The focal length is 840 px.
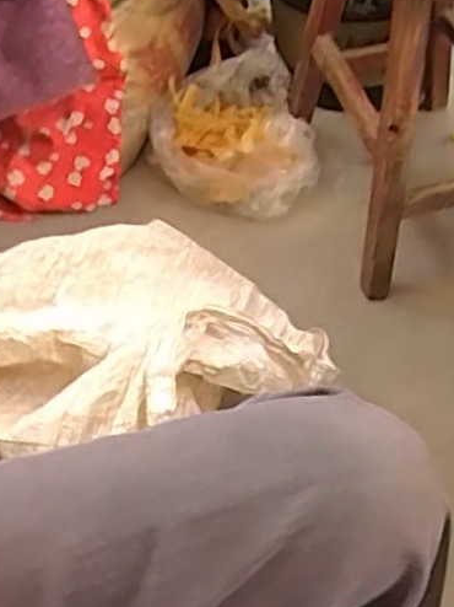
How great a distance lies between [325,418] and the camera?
39.5cm

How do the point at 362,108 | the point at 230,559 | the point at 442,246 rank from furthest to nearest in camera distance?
the point at 442,246
the point at 362,108
the point at 230,559

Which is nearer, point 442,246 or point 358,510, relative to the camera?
point 358,510

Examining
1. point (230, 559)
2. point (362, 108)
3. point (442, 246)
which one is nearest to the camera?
point (230, 559)

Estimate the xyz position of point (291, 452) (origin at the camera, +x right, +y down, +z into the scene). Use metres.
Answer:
(0.029, 0.067, 0.378)

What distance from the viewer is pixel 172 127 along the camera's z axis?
1273mm

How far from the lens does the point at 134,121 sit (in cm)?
128.5

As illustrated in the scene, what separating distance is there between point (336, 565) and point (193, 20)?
3.746 ft

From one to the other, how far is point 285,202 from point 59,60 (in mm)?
354

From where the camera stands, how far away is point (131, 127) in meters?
1.293

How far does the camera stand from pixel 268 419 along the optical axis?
1.310 feet

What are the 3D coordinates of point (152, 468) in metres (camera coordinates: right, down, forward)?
(-0.034, 0.075, 0.388)

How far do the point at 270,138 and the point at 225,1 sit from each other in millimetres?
355

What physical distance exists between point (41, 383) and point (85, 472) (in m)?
0.288

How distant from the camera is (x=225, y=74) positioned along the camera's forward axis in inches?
51.15

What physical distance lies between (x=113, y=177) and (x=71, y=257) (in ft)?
1.416

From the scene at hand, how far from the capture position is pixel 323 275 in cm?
108.5

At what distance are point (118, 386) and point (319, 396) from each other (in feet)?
0.762

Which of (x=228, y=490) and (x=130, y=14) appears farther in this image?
(x=130, y=14)

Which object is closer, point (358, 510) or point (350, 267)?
point (358, 510)

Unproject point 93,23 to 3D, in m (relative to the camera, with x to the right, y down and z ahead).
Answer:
(-0.170, -0.359, 1.103)

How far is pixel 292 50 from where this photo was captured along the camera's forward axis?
1.322m

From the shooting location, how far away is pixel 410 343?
3.368 ft
